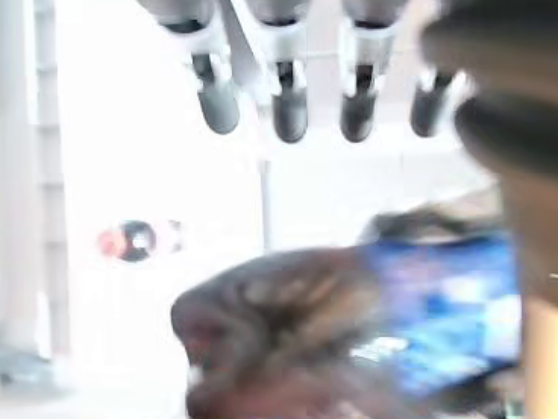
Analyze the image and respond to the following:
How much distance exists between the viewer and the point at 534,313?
74 millimetres

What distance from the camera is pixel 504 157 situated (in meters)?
0.063

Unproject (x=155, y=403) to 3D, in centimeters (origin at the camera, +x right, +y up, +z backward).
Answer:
(-5.6, -8.8, -21.5)

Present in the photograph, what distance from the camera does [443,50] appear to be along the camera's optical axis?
6.5 centimetres

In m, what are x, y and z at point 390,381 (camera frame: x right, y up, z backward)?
(0.047, -0.073, -0.190)

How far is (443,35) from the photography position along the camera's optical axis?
0.064 m

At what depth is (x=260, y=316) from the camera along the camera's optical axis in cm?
19.5

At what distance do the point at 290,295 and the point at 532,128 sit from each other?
143mm

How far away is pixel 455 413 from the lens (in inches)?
7.91

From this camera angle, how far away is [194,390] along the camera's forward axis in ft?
0.654

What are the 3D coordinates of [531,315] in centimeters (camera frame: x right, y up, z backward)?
(4.4, -1.8, -7.6)

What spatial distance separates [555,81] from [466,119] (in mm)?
17

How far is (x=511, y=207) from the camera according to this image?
0.221 ft

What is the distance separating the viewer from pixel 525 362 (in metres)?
0.084
